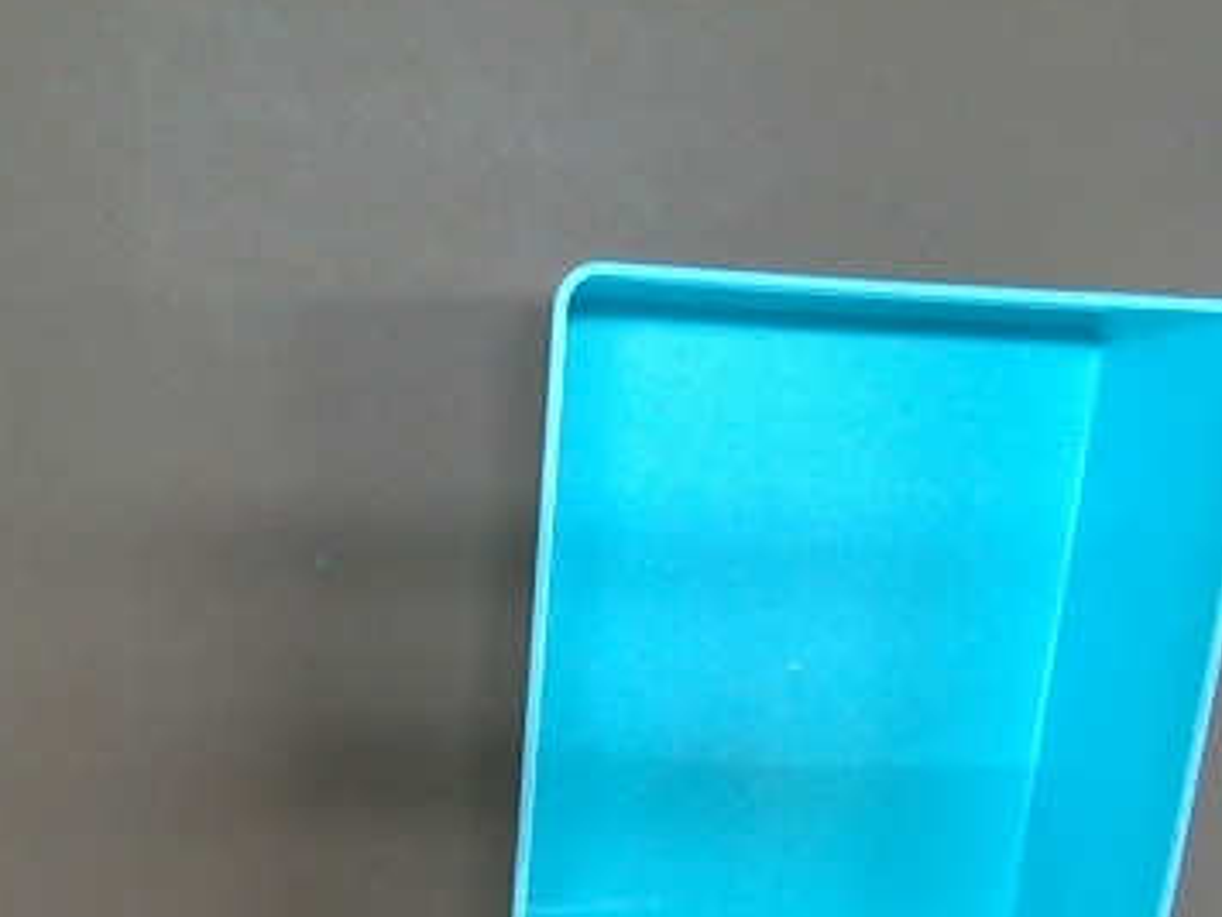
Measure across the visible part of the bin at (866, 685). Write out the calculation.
Actual size ~ 25.3 cm
Opposite edges: (530, 695), (1201, 740)
Size in the image = sqrt((1201 - 530)**2 + (740 - 695)**2) = 673 px
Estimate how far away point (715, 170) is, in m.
0.515
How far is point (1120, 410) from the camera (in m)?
0.518
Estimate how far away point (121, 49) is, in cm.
50.4
